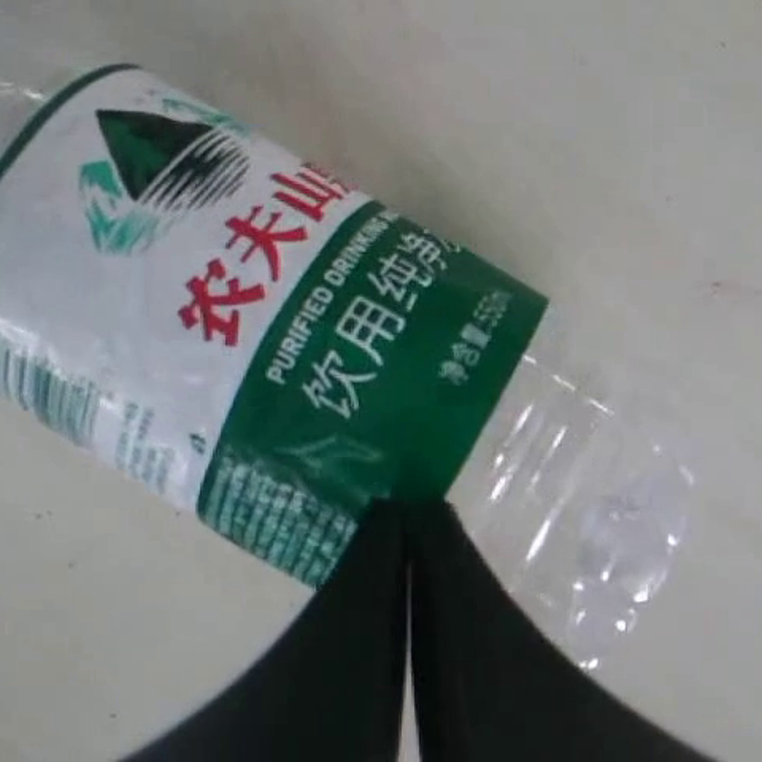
Operator: Is the gripper pointing at the white-and-green label @ (x=235, y=318) tightly enough, meaning within 2 cm? Write 1 for yes and 0 for no.
Robot: 0
Operator: How far must you still advance to be level with the white-and-green label @ (x=235, y=318)?
Robot: about 1.5 cm
